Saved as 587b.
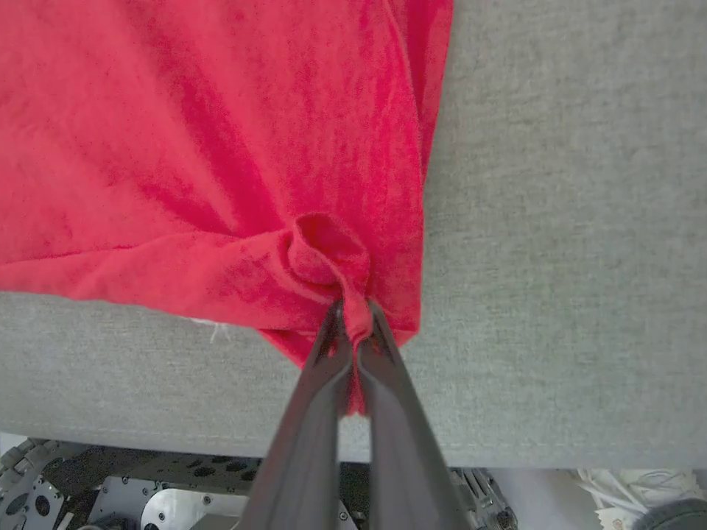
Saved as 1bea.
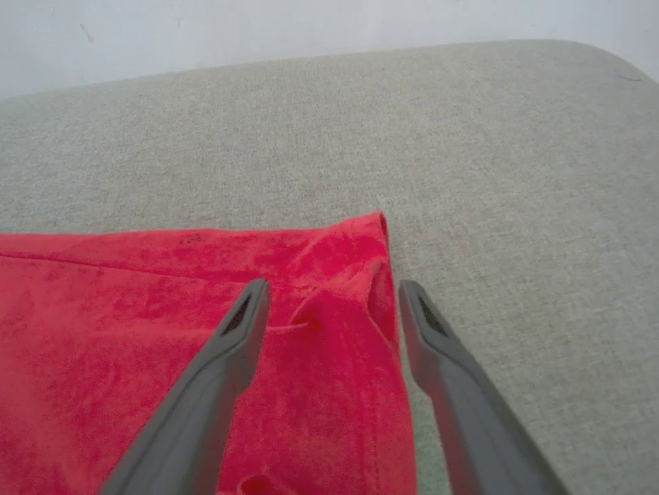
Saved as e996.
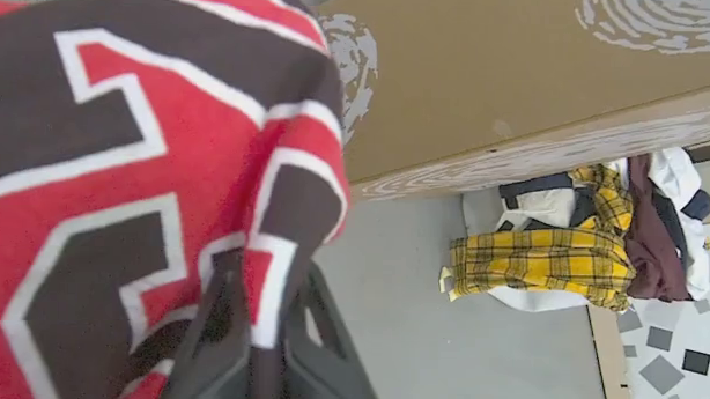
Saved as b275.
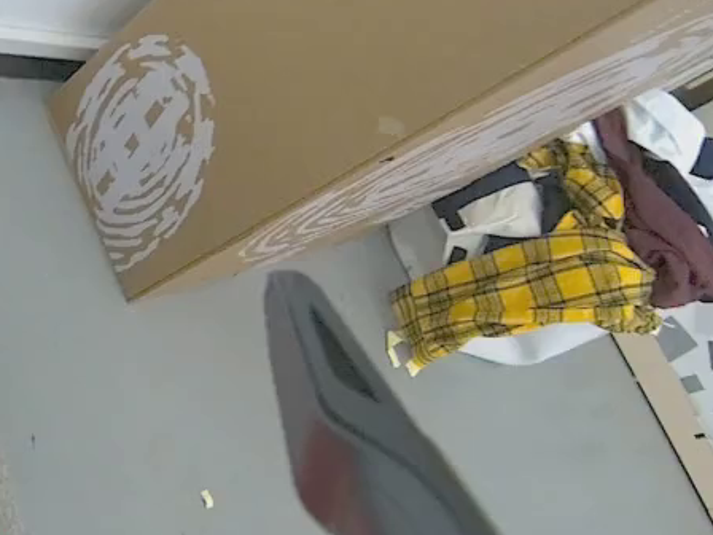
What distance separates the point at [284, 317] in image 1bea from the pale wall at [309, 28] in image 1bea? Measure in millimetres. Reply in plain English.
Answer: It's about 398mm.
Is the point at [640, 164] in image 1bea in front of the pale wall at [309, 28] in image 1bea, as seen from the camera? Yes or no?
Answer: Yes
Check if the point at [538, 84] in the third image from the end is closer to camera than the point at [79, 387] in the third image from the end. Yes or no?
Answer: No
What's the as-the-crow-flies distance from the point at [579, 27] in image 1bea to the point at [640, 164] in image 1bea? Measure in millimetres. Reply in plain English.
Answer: 375mm or so.
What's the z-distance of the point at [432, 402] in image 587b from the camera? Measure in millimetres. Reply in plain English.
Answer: 128mm, roughly.
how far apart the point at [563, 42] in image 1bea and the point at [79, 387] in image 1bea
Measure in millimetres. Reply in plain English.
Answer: ~454mm
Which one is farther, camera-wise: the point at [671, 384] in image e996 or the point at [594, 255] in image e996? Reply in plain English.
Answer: The point at [671, 384] in image e996 lies farther out.
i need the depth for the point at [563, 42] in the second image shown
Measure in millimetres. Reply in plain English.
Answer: It's roughly 320mm from the lens.
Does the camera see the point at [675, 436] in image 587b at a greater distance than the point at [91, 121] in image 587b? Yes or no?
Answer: No
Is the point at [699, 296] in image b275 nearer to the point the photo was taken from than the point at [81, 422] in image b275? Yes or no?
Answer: No
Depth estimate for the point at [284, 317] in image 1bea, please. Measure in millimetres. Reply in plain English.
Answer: 137mm from the camera.
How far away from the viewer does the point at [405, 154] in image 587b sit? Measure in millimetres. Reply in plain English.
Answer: I'd say 113mm.
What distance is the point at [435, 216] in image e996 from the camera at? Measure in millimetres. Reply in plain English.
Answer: About 1128mm.
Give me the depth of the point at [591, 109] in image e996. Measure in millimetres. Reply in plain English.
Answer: Maybe 588mm.
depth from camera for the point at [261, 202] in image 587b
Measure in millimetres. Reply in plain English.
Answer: Maybe 128mm.
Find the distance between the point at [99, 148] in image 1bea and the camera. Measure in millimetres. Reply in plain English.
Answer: Approximately 216mm.
